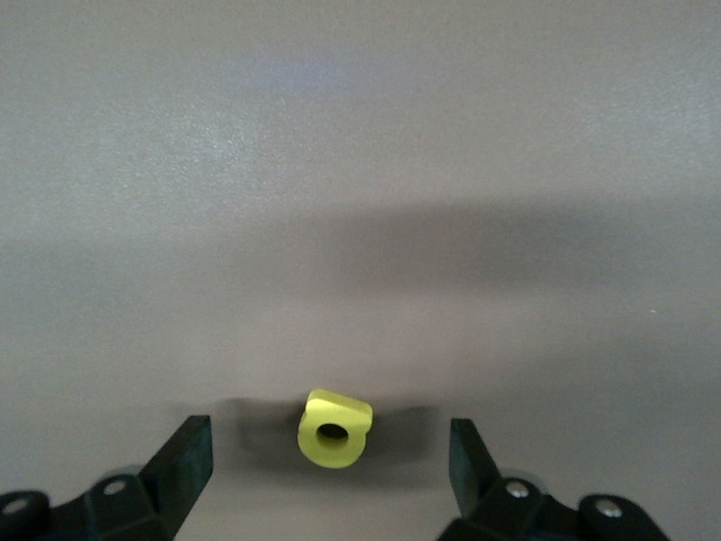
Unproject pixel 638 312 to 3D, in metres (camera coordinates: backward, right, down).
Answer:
(-0.151, 0.096, 0.014)

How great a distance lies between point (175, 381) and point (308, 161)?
0.094m

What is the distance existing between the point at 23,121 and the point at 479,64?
0.508 ft

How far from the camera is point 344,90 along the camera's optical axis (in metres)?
0.142

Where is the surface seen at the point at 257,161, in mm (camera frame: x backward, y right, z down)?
(-147, -36, -37)

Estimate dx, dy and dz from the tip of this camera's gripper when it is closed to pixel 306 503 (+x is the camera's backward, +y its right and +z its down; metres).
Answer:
(-0.004, -0.011, 0.030)

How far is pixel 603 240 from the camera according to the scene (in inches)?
5.79

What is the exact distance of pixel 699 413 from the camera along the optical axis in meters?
0.156

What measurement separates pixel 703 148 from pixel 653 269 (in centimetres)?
4.2

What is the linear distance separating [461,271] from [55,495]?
0.592 feet

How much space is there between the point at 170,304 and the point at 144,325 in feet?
0.042

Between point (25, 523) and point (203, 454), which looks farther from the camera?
point (203, 454)

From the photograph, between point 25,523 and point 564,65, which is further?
point 564,65

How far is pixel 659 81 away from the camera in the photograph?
0.138m

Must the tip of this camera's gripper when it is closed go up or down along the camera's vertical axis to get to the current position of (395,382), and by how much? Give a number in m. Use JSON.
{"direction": "up", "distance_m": 0.020}

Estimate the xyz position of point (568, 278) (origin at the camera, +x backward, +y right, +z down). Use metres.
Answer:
(-0.150, 0.071, 0.002)

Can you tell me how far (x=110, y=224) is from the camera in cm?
15.3

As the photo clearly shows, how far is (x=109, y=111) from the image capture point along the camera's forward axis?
14.6 cm

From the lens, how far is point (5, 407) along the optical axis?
0.166m

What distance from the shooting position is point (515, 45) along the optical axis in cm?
13.8

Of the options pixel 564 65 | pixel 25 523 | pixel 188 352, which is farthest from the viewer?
pixel 188 352

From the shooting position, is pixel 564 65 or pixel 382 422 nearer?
pixel 564 65

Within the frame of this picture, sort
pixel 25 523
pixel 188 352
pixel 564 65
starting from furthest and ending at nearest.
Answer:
pixel 188 352
pixel 564 65
pixel 25 523

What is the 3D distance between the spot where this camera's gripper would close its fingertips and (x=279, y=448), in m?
0.022

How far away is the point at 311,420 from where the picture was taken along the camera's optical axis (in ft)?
0.503

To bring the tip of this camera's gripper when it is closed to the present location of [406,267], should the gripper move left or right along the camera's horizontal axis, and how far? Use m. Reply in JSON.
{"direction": "right", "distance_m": 0.026}

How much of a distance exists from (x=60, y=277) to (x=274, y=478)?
0.108 metres
